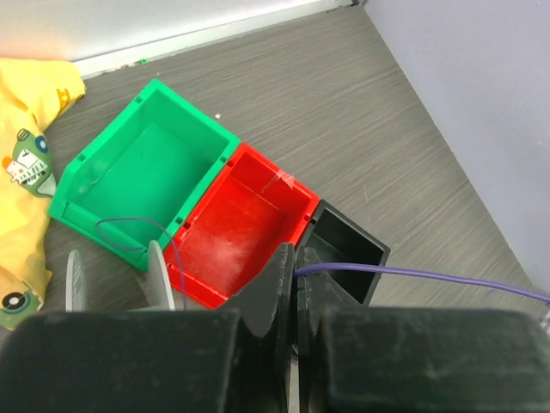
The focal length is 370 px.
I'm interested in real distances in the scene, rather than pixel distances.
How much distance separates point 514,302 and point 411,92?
0.441 m

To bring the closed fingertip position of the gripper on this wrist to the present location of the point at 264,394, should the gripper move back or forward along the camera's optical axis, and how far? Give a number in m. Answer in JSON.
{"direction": "back", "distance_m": 0.092}

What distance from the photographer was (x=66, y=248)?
1.394 ft

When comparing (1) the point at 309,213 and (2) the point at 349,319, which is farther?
(1) the point at 309,213

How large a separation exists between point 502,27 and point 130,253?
639mm

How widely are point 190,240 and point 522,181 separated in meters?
0.590

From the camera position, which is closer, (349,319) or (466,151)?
(349,319)

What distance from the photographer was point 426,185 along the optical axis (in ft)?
2.139

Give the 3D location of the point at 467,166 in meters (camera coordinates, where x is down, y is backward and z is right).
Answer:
(-0.079, -0.707, 0.380)

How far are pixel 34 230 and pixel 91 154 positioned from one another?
0.099 meters

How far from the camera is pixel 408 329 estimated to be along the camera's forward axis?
3.2 cm

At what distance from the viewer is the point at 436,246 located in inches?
24.54

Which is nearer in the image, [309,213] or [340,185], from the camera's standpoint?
[309,213]

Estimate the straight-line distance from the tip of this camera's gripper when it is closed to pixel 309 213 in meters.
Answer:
0.311

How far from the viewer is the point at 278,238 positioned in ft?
1.602

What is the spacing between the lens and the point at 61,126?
0.456 m

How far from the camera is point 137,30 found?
512 mm

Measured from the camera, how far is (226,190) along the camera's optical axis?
1.665ft

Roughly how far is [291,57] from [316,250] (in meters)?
0.324

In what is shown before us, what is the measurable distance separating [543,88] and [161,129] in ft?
1.915

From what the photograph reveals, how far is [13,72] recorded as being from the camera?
0.416 metres

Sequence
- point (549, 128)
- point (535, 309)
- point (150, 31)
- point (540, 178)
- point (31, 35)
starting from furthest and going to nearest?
point (535, 309) → point (540, 178) → point (549, 128) → point (150, 31) → point (31, 35)

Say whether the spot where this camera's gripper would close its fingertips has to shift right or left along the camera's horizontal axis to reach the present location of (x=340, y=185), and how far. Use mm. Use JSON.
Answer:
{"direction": "right", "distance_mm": 97}

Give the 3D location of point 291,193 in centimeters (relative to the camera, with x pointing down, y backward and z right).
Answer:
(-1.7, -47.4, 2.3)

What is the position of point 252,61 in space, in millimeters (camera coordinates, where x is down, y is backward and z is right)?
(-227, -585, -34)

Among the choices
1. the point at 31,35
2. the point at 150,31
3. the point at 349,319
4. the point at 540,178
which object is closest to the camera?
the point at 349,319

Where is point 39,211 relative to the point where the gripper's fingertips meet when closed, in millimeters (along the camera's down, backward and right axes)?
(-14, -257, -255)
